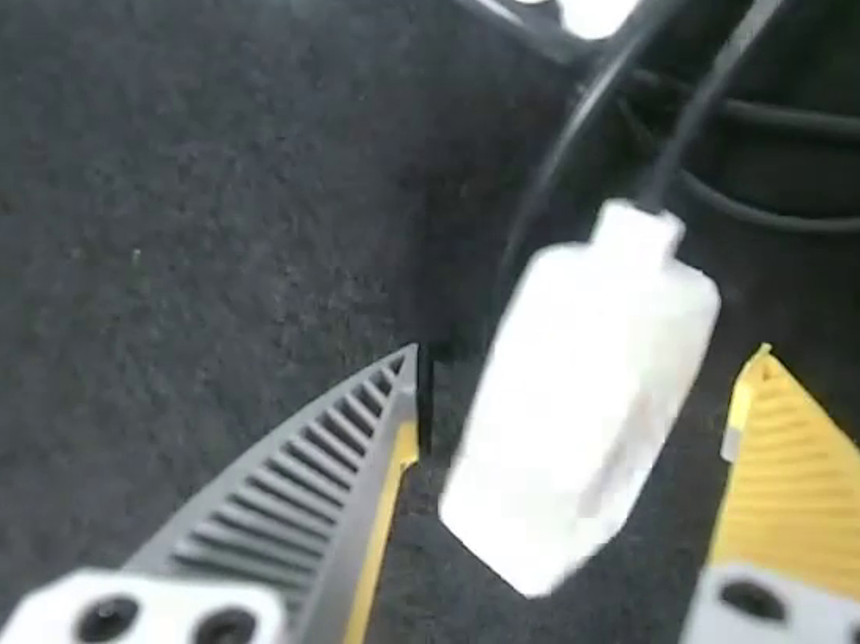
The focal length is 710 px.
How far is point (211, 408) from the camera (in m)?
0.132
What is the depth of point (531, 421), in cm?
9.6
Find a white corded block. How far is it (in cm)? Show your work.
Position in the image: (604, 337)
Opposite edges: (491, 353), (665, 437)
Size in pixels = √((665 - 491)² + (437 - 353)²) = 193 px
True size ≈ 2.7 cm
Distance = focal length × true size / size in pixels = 710 × 2.7 / 193 = 9.9 cm
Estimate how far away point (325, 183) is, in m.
0.117
